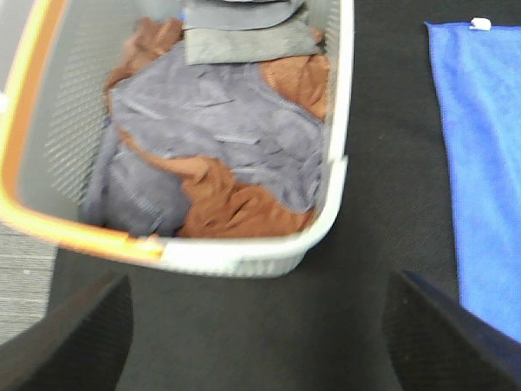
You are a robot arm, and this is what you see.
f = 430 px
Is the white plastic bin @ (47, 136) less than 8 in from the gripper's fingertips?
no
